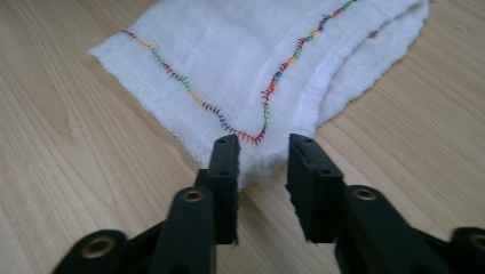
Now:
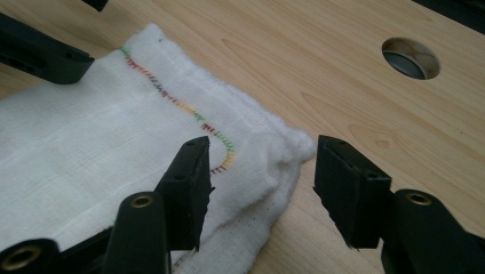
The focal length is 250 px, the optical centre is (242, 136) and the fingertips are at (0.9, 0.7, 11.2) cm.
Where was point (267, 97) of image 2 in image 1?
out of view
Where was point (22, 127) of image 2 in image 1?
out of view
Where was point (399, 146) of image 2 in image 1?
[471, 32]
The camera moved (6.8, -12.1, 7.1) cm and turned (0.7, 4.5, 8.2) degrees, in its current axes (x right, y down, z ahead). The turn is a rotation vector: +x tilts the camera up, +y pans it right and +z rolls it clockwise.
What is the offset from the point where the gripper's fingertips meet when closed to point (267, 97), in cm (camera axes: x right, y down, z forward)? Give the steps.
Same point in image 1: out of view, so can't triangulate
Depth by eye: about 17.2 cm
Right of the camera = (x - centre x) * depth / focal length = (267 - 242) * 17.2 / 250 = 1.7 cm
Down from the camera = (y - centre y) * depth / focal length = (97 - 136) * 17.2 / 250 = -2.7 cm
Offset = (right, down, depth) - fingertips = (1.7, -2.7, 17.2) - (0.9, 0.7, 11.2) = (0.8, -3.4, 6.0) cm
Would the fingertips close on that exact spot? no
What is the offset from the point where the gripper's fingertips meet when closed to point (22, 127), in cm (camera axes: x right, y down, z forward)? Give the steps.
Same point in image 1: out of view, so can't triangulate
Depth by eye: about 13.4 cm
Right of the camera = (x - centre x) * depth / focal length = (22 - 242) * 13.4 / 250 = -11.8 cm
Down from the camera = (y - centre y) * depth / focal length = (127 - 136) * 13.4 / 250 = -0.5 cm
Offset = (right, down, depth) - fingertips = (-11.8, -0.5, 13.4) - (0.9, 0.7, 11.2) = (-12.7, -1.2, 2.2) cm
Would the fingertips close on that exact spot? no
